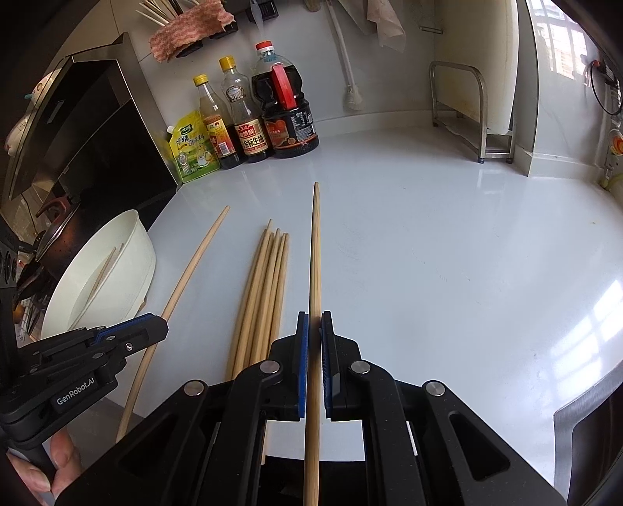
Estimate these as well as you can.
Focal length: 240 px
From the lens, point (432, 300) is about 0.186 meters away.
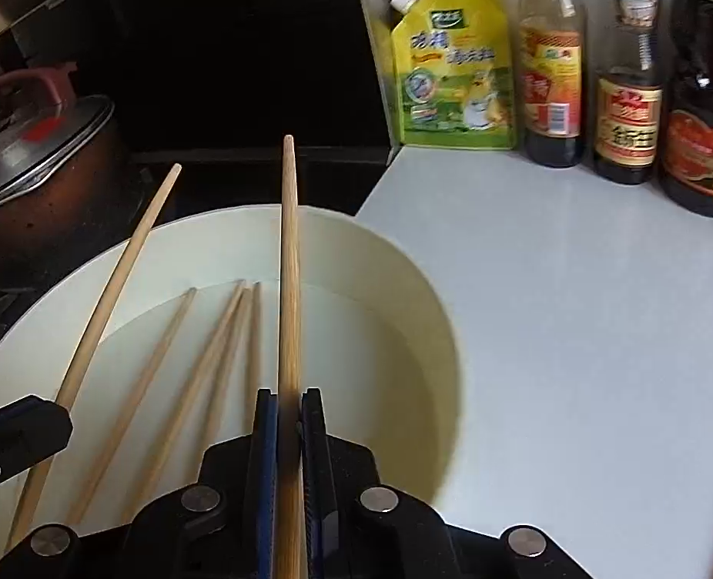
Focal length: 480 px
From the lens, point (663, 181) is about 0.375 meters away.
